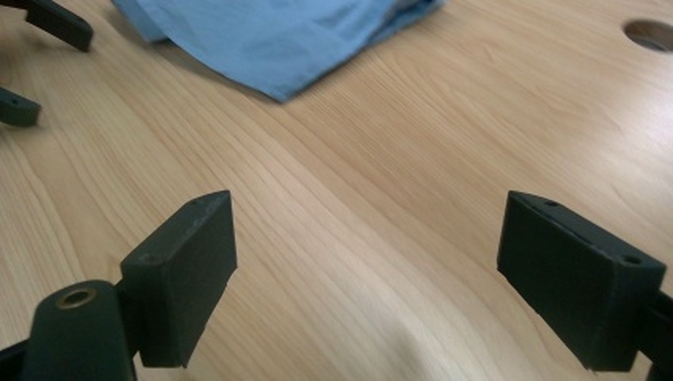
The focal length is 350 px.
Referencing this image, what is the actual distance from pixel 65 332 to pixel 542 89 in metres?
0.29

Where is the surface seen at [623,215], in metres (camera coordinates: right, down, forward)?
(0.160, 0.014, 0.190)

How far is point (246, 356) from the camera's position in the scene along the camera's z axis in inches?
5.86

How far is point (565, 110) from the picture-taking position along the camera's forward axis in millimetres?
236

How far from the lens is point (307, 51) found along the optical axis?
0.790 ft

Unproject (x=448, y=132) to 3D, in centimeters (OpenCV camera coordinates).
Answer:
(7.3, -3.7, 22.3)

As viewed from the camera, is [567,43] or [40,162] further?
[567,43]

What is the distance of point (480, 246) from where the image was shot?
17.9cm

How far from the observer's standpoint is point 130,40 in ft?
0.91

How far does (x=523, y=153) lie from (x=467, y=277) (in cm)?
9.5

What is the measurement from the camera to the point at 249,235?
0.594ft

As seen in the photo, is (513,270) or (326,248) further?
(326,248)

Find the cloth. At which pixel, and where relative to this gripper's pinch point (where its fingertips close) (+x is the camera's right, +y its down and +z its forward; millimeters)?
(278,37), offset (-51, -118, 138)

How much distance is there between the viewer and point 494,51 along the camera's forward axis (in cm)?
27.3

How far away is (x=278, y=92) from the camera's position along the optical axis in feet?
0.77

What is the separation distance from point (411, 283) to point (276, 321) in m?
0.07

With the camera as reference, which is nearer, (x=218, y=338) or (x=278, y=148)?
(x=218, y=338)

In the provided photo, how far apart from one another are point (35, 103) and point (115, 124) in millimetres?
42
